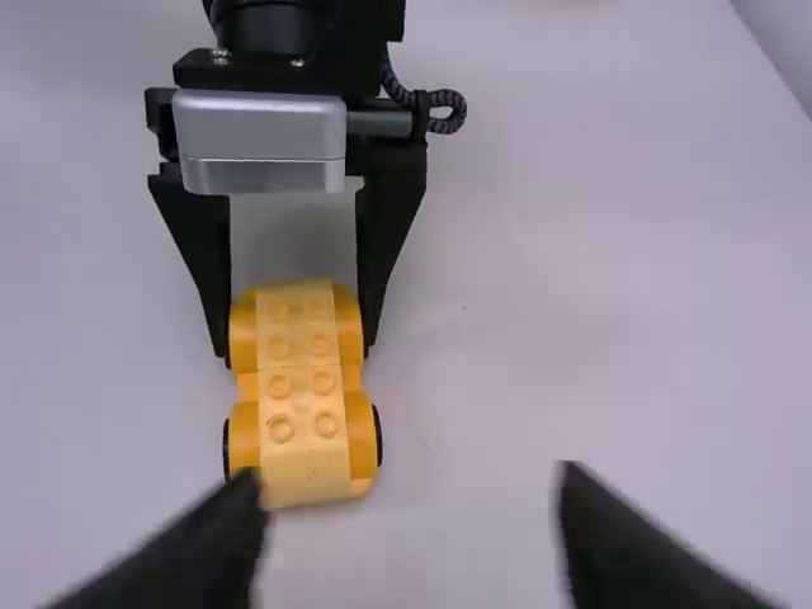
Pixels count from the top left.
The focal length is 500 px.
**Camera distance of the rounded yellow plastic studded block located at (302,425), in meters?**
roughly 0.183 meters

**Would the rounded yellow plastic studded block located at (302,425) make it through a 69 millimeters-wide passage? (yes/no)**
yes

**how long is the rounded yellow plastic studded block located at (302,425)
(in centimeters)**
roughly 8.7 centimeters

